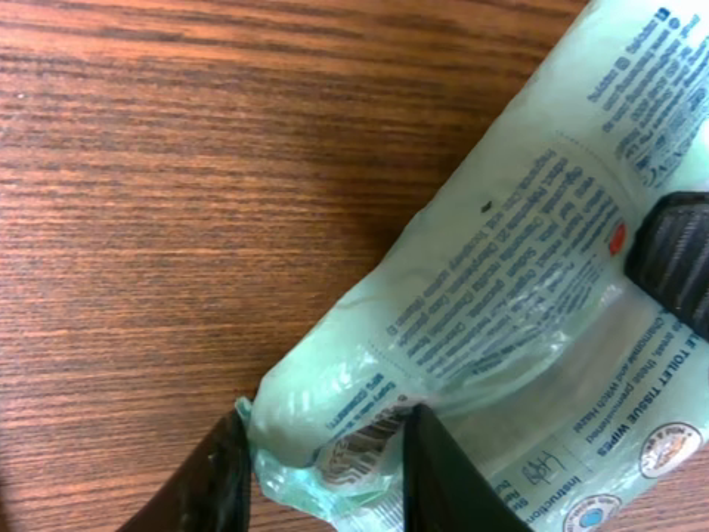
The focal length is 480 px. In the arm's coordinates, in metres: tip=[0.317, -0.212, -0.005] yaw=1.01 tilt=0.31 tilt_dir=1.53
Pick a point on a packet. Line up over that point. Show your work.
Packet: pixel (498, 327)
Going straight down, the gripper lands at: (322, 437)
Offset right in the picture ~ 0.027 m
Offset up in the picture ~ 0.026 m
Picture right, in the arm's axes = (cos(yaw), sin(yaw)) = (cos(1.01), sin(1.01)) = (0.532, 0.847)
Picture up, in the arm's axes = (-sin(yaw), cos(yaw)) = (-0.847, 0.532)
Move = offset right * picture right + offset up * picture up = 0.027 * (0.532, 0.847) + 0.026 * (-0.847, 0.532) = (-0.008, 0.037) m
Goal = tip + move = (0.317, -0.212) + (-0.008, 0.037) = (0.309, -0.175) m
Length of the move = sqrt((-0.008)**2 + 0.037**2) = 0.038 m
Lined up before the move (within 0.02 m)? 0.038 >= 0.02, so no
